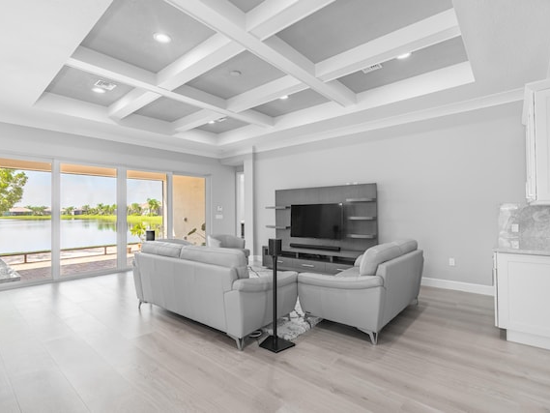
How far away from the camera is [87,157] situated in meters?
5.86

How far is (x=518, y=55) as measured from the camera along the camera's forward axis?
3.26 meters

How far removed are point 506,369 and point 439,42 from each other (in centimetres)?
299

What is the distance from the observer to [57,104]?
4.71m

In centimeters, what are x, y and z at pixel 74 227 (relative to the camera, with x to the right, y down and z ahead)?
(-379, 40, 580)

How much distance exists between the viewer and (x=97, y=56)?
11.5 ft

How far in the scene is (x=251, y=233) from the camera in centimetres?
750

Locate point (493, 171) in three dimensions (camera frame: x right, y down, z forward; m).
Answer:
(3.13, -0.50, 4.54)

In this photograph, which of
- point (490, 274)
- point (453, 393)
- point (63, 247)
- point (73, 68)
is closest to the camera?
point (453, 393)

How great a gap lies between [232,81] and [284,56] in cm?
128

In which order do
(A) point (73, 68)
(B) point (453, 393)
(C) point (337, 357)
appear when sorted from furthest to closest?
1. (A) point (73, 68)
2. (C) point (337, 357)
3. (B) point (453, 393)

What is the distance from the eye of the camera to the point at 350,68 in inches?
144

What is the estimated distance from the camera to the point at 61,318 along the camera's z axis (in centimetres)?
357

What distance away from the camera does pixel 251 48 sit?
3.08 metres

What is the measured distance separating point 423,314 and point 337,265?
197cm

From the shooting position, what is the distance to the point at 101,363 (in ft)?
8.37

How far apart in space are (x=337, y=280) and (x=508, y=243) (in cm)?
239

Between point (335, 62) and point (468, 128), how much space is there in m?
2.44

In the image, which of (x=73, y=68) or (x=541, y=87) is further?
(x=73, y=68)

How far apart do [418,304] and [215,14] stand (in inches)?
159

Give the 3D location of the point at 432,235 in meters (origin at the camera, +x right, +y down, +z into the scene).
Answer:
(2.52, 0.46, 5.04)

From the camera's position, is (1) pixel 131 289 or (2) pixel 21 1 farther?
(1) pixel 131 289

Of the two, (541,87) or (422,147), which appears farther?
(422,147)
